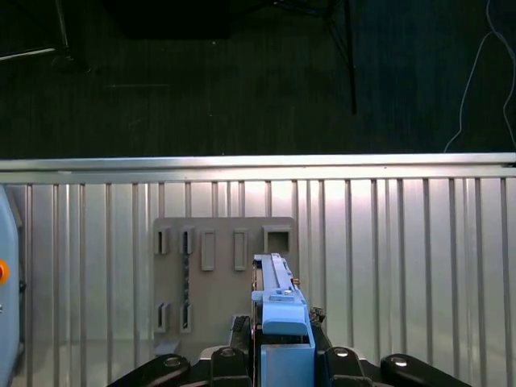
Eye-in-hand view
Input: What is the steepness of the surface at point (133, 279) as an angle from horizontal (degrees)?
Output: 0
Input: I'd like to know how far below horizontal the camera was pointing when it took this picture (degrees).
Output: 88
